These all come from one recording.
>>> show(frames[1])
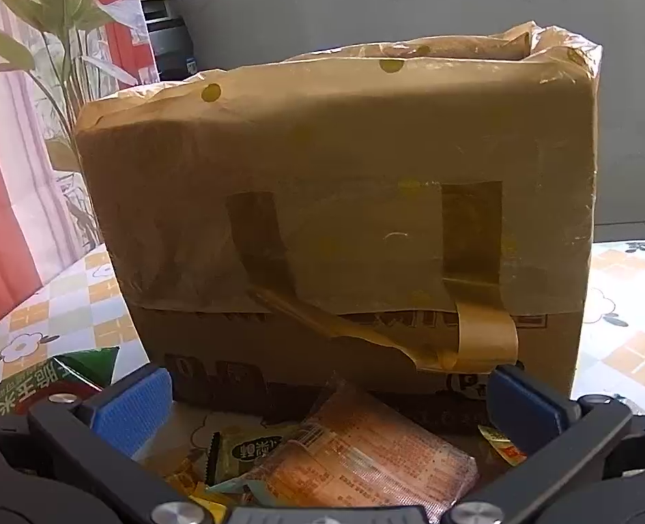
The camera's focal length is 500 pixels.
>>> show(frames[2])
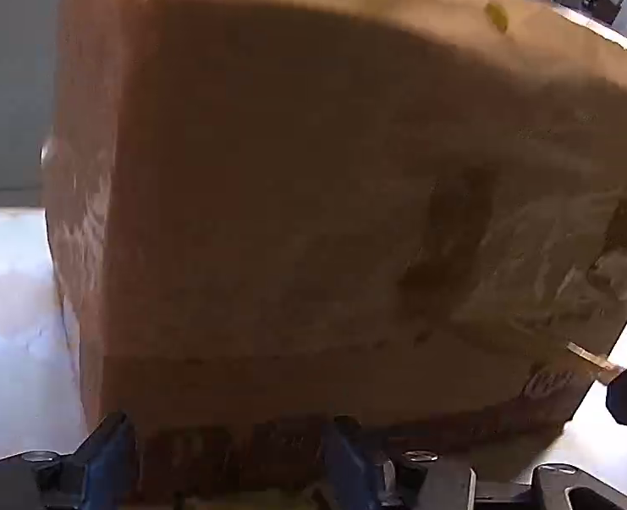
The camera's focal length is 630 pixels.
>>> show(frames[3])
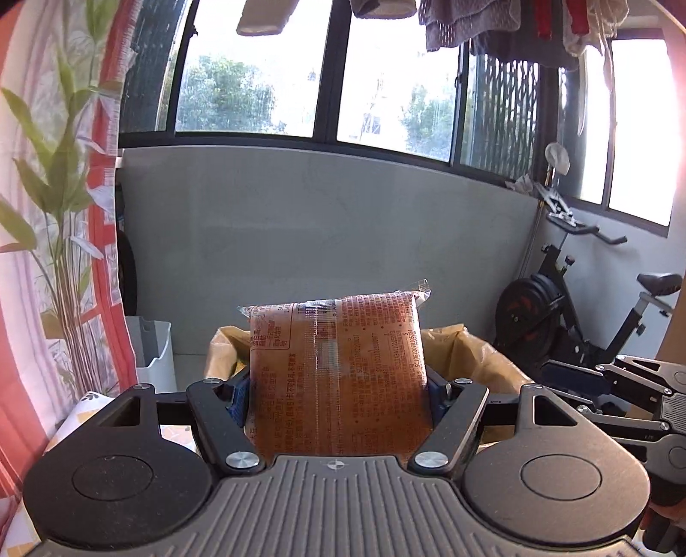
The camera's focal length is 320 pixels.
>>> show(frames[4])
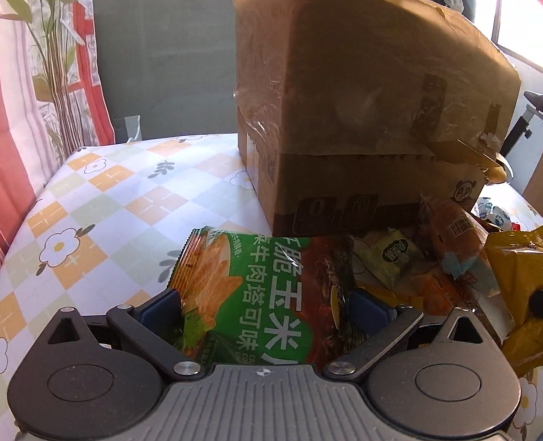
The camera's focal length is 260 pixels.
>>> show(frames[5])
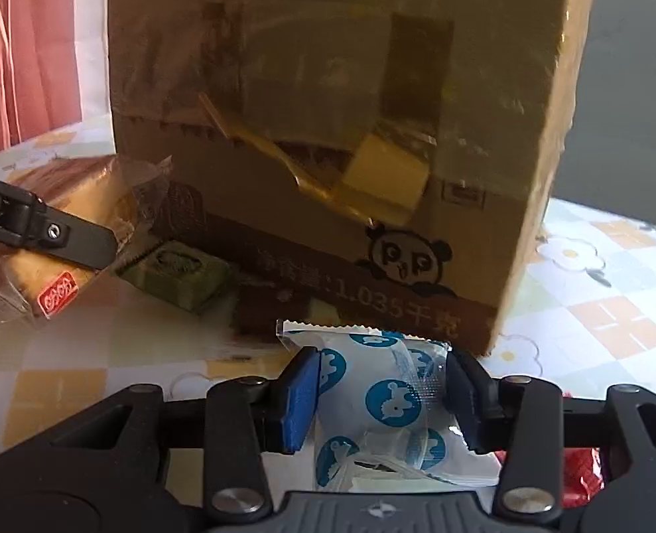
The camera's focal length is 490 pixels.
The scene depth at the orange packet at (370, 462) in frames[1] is 228mm.
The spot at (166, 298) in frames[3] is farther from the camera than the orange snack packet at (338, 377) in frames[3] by 1198mm.
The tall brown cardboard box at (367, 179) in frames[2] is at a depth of 197mm.
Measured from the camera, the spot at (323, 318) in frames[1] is 275mm away.
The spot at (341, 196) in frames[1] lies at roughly 241mm from the camera.
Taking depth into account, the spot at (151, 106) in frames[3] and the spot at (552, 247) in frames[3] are 2086mm apart.
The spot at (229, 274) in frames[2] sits 196mm from the camera.
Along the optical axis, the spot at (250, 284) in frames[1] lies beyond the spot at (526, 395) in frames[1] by 179mm.
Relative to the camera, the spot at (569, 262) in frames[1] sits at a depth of 224mm.
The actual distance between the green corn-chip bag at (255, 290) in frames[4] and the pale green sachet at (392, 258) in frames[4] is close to 149mm.
